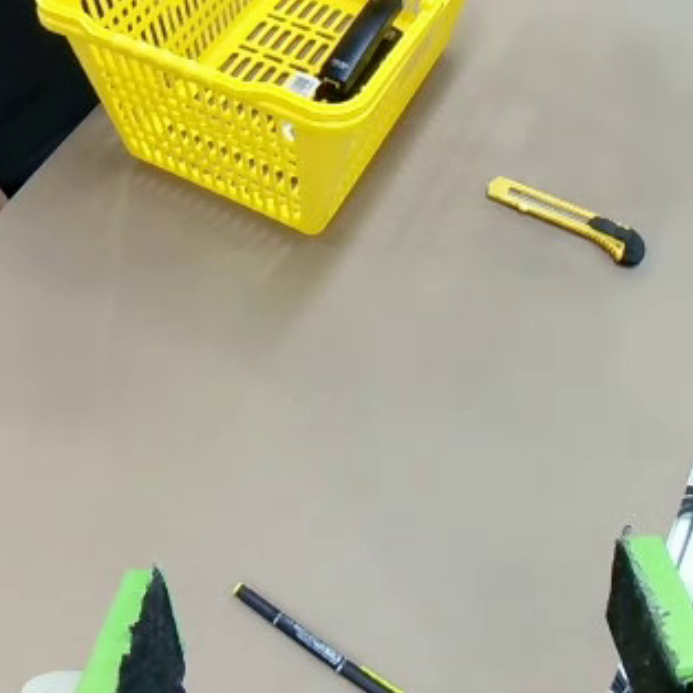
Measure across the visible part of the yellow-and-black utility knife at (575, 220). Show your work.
Physical span ≈ 14.4 cm
Edges: (494, 179), (644, 255)
Span in the image = √((644 − 494)² + (255 − 179)²) = 168 px
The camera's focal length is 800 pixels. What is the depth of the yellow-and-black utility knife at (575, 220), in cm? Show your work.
Distance = focal length × physical span / span in the image = 800 × 14.4 / 168 = 68.6 cm
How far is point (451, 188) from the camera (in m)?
0.673
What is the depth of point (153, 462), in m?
0.547
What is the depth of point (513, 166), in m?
0.689
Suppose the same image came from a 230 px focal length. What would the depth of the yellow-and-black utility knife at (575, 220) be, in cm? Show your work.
Distance = focal length × physical span / span in the image = 230 × 14.4 / 168 = 19.7 cm
